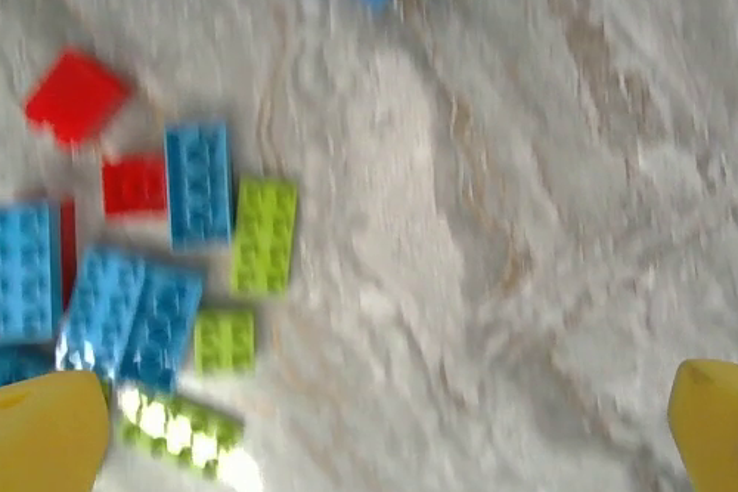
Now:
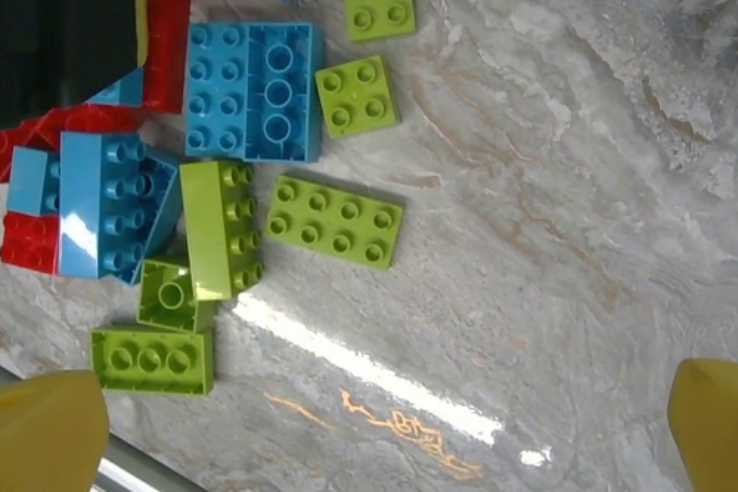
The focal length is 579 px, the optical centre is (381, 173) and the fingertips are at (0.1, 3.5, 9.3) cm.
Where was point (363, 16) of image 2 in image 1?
[246, 279]
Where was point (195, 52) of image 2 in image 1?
[88, 283]
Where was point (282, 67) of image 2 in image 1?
[167, 310]
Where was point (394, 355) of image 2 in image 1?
out of view
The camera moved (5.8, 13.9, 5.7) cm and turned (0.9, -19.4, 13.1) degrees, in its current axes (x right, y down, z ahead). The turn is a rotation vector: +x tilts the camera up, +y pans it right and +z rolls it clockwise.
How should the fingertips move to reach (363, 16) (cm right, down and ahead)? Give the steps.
Match in image 1: (246, 279)
Lens distortion: small
Without the rotation = (246, 279) rotated by (-0.9, 19.4, -13.1) degrees = (471, 292)
Parallax in y = 292 - 16 = 276 px
Pixels from centre = 292 - 173 = 119 px
Depth = (focal length * move down - pixels from centre * move ahead) / parallax = (579 * 13.9 - 119 * 5.7) / 276 = (8048.1 - 678.3) / 276 = 7369.8 / 276 = 26.7 cm
Right of the camera = (x - centre x) * depth / focal length = (363 - 381) * 26.7 / 579 = -0.8 cm
Down from the camera = (y - centre y) * depth / focal length = (16 - 173) * 26.7 / 579 = -7.2 cm
From the fingertips = (right, down, depth) - fingertips = (-0.8, -7.2, 26.7) - (0.1, 3.5, 9.3) = (-0.9, -10.7, 17.4) cm
If I closed now, would that point be between the fingertips? no
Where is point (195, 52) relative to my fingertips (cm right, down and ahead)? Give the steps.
Match in image 1: (88, 283)
Lens distortion: small
Without the rotation = (88, 283) rotated by (-0.9, 19.4, -13.1) degrees = (333, 318)
Parallax in y = 318 - 52 = 266 px
Pixels from centre = 318 - 173 = 145 px
Depth = (focal length * move down - pixels from centre * move ahead) / parallax = (579 * 13.9 - 145 * 5.7) / 266 = (8048.1 - 826.5) / 266 = 7221.6 / 266 = 27.1 cm
Right of the camera = (x - centre x) * depth / focal length = (195 - 381) * 27.1 / 579 = -8.7 cm
Down from the camera = (y - centre y) * depth / focal length = (52 - 173) * 27.1 / 579 = -5.7 cm
From the fingertips = (right, down, depth) - fingertips = (-8.7, -5.7, 27.1) - (0.1, 3.5, 9.3) = (-8.8, -9.2, 17.8) cm
If I closed now, would that point be between the fingertips? no
